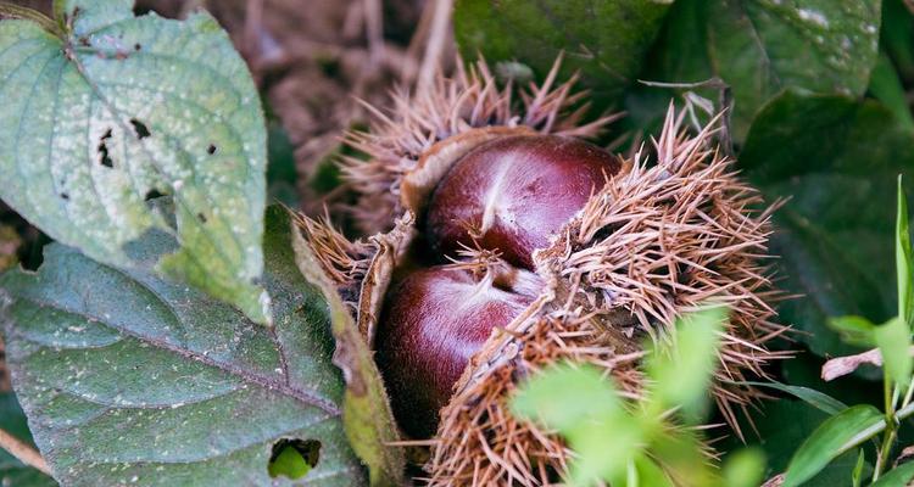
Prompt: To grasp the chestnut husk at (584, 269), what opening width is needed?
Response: 7.6 cm

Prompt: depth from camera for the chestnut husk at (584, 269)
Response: 20.7 cm

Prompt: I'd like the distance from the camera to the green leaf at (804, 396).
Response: 20.8 cm

